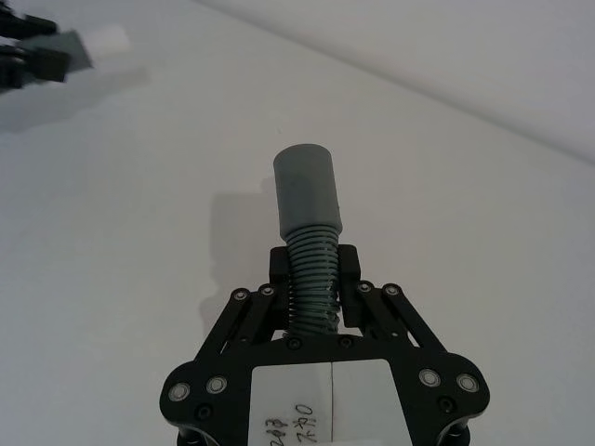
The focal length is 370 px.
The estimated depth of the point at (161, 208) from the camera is 23.1 centimeters.
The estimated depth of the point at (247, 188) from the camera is 24.3 centimeters.
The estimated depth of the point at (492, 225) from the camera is 24.8 centimeters.
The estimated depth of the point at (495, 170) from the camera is 27.1 centimeters.
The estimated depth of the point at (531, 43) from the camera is 27.7 centimeters.
